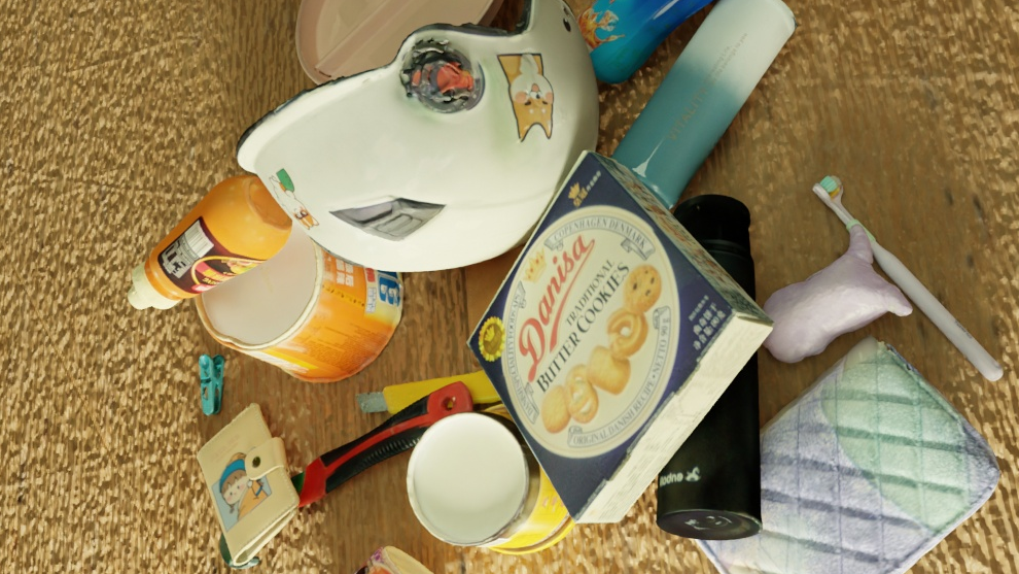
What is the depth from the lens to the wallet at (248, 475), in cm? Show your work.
Edge pixels: (255, 404), (235, 568)
Real span parallel to the image plane ≈ 14.2 cm
Span in the image = sqrt((255 - 235)^2 + (568 - 404)^2) = 165 px
Focal length ≈ 940 px
Distance = focal length * real span / span in the image = 940 * 14.2 / 165 = 80.9 cm
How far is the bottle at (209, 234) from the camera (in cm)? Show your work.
Edge pixels: (132, 306), (273, 197)
Real span parallel to the image plane ≈ 13.7 cm
Span in the image = sqrt((273 - 132)^2 + (306 - 197)^2) = 178 px
Distance = focal length * real span / span in the image = 940 * 13.7 / 178 = 72.3 cm
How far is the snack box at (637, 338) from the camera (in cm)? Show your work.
Edge pixels: (703, 246), (533, 456)
Real span parallel to the image plane ≈ 18.2 cm
Span in the image = sqrt((703 - 533)^2 + (456 - 246)^2) = 270 px
Distance = focal length * real span / span in the image = 940 * 18.2 / 270 = 63.4 cm
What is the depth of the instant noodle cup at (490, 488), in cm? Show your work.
Edge pixels: (440, 419), (524, 554)
Real span parallel to the image plane ≈ 11.9 cm
Span in the image = sqrt((524 - 440)^2 + (554 - 419)^2) = 159 px
Distance = focal length * real span / span in the image = 940 * 11.9 / 159 = 70.4 cm
